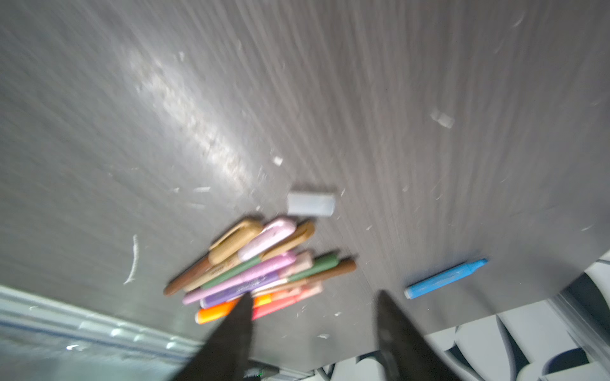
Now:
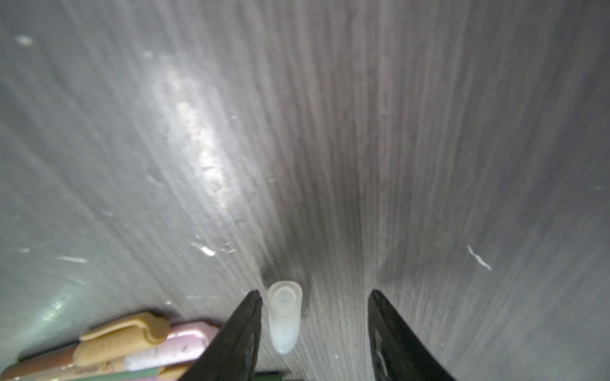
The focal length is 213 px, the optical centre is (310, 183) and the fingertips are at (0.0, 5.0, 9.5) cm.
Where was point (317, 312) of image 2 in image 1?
[348, 191]
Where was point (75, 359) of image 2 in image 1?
[211, 260]
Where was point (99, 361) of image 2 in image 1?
[226, 257]
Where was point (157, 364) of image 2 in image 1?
[259, 251]
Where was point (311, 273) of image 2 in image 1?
[341, 160]
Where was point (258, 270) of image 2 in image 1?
[309, 166]
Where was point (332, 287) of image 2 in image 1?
[355, 169]
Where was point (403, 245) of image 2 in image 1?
[391, 125]
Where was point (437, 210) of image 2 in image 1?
[405, 93]
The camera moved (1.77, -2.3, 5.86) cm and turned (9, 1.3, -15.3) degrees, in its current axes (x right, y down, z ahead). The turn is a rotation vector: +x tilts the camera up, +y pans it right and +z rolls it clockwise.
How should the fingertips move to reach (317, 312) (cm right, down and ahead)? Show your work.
Same point in image 1: (348, 191)
Lens distortion: small, but non-square pixels can throw off triangulation
Depth by eye ≈ 11.3 cm
Right of the camera ≈ 0.4 cm
Down from the camera ≈ 6.4 cm
From the fingertips = (right, down, depth) − fingertips = (0.4, 6.4, 11.3) − (0.0, 5.0, 9.5) = (0.4, 1.4, 1.8) cm
If I closed now, would that point be between the fingertips? no
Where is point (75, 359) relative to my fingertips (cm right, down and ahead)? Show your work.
Same point in image 1: (211, 260)
Lens distortion: small
With the camera's turn undone = (211, 260) rotated by (-9, -1.3, 15.3) degrees = (176, 268)
Shift in x = 176 − 75 = 101 px
Pixels from centre = 176 − 310 = -134 px
Depth = (focal length × move right − pixels from centre × move ahead) ÷ shift = (213 × 1.77 − (-134) × 5.86) ÷ 101 = (377.01 − (-785.24)) ÷ 101 = 1162.25 ÷ 101 = 11.5 cm
Right of the camera ≈ -12.7 cm
Down from the camera ≈ 8.9 cm
From the fingertips = (right, down, depth) − fingertips = (-12.7, 8.9, 11.5) − (0.0, 5.0, 9.5) = (-12.7, 3.9, 2.0) cm
If I closed now, would that point be between the fingertips? no
